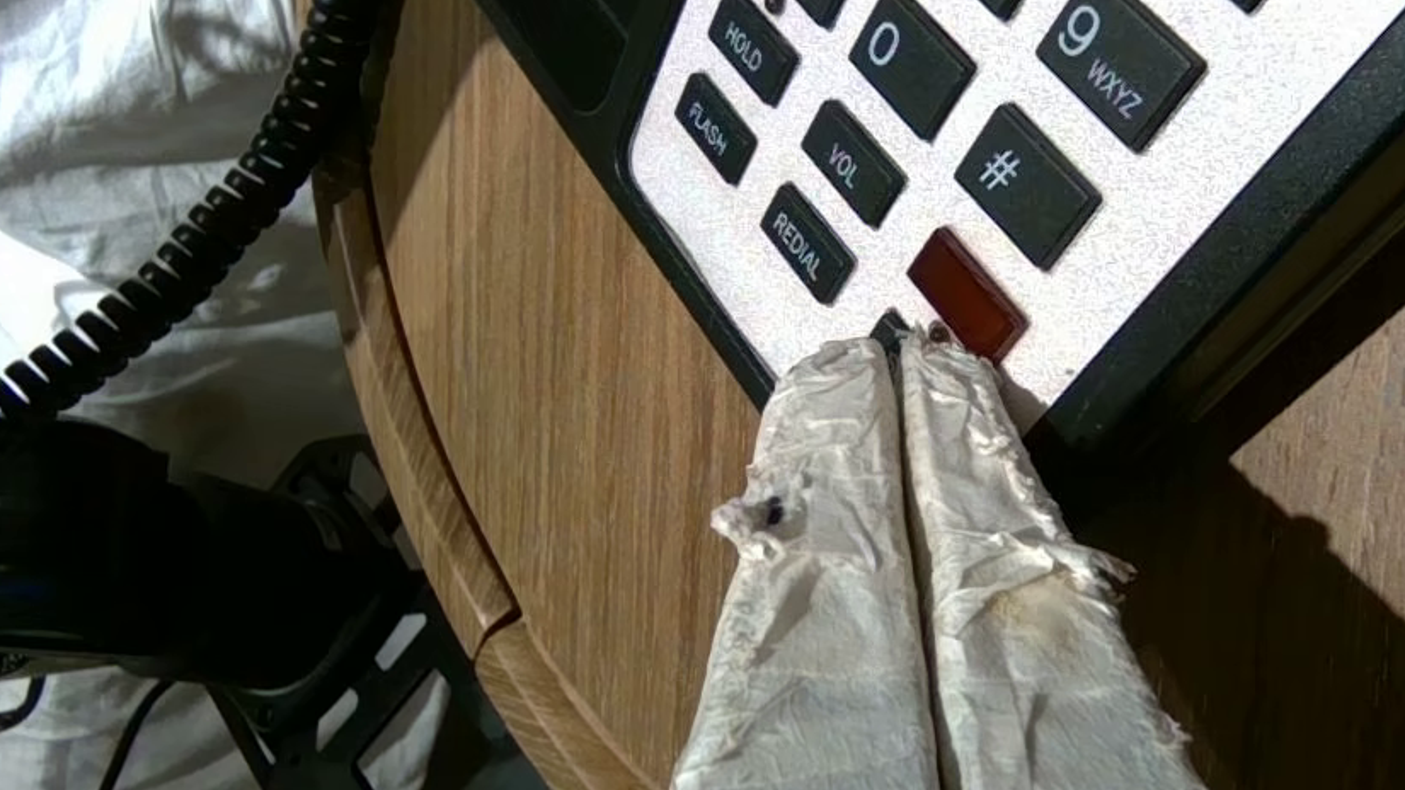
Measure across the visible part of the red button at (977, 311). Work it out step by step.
Actual size ≈ 1.6 cm
Opposite edges: (924, 249), (1010, 350)
Size in the image = √((1010 − 924)² + (350 − 249)²) = 133 px
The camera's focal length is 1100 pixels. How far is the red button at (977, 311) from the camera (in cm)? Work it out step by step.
Depth = focal length × actual size ÷ size in the image = 1100 × 1.6 ÷ 133 = 13.2 cm
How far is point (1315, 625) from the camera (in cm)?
13.4
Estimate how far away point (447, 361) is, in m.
0.256
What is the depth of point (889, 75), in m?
0.131
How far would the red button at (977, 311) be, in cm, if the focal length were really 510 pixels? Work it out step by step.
Depth = focal length × actual size ÷ size in the image = 510 × 1.6 ÷ 133 = 6.1 cm
